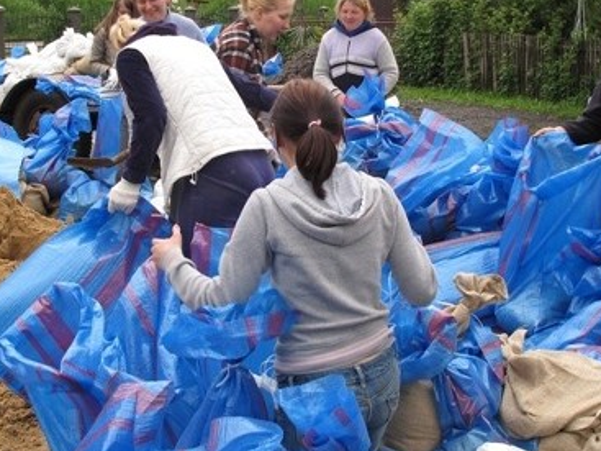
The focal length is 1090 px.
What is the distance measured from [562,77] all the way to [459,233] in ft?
39.7

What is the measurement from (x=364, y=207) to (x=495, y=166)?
268 centimetres

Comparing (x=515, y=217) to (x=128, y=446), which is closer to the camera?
(x=128, y=446)

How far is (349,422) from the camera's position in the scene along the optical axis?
2345mm

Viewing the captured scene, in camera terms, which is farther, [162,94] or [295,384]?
[162,94]

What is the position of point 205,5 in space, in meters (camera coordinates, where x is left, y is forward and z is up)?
(2.91, 33.16, 6.71)

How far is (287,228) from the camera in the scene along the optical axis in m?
2.45

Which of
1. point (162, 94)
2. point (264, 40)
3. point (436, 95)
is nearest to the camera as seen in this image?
point (162, 94)

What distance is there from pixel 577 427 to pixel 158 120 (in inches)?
63.2

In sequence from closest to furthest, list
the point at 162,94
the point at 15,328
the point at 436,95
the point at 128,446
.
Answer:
the point at 128,446 → the point at 15,328 → the point at 162,94 → the point at 436,95

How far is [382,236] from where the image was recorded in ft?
8.36

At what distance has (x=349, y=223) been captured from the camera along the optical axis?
8.09 feet

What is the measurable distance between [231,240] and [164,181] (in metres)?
1.18

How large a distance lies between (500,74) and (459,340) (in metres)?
15.0

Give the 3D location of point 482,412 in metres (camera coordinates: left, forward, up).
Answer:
(-0.54, 3.31, -0.56)

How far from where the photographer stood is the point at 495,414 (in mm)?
3391

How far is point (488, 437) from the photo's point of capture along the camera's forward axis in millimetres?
3316

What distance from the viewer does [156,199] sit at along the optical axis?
5201 mm

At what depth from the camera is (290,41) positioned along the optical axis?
21568 mm

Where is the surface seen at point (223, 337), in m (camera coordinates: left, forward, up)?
(0.18, 2.63, -0.27)

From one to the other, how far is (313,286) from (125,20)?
231cm

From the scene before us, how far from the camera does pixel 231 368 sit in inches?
109

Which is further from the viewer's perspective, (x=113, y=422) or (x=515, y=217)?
(x=515, y=217)
